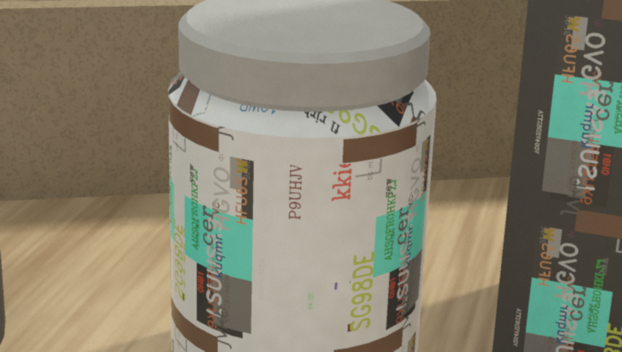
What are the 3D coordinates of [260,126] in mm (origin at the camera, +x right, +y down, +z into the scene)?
(-13, -12, 306)

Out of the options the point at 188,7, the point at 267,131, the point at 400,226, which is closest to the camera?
the point at 267,131

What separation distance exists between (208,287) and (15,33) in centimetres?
16.5

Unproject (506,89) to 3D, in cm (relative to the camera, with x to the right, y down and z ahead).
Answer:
(7.8, -3.5, 49.6)

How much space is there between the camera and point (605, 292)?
13.79 inches

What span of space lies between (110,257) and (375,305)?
0.442 feet

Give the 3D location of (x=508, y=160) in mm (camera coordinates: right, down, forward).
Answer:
(81, -6, 509)

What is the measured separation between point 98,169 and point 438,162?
0.135 meters

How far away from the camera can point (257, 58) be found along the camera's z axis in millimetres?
301

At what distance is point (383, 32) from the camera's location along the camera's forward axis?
319 mm

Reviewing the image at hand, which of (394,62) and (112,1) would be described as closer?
(394,62)

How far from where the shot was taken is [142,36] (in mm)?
459

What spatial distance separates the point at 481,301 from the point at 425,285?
20 mm

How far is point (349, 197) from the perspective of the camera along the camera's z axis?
0.312 metres

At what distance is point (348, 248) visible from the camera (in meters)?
0.318

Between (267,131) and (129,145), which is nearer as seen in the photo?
(267,131)

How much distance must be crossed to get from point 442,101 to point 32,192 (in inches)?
6.42

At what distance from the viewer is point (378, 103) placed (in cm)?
31.1

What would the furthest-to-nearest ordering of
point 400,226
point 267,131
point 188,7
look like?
point 188,7 > point 400,226 > point 267,131

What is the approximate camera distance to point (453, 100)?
493 mm

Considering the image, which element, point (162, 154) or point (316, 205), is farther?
point (162, 154)

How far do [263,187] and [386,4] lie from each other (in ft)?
0.228

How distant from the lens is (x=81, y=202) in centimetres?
47.5
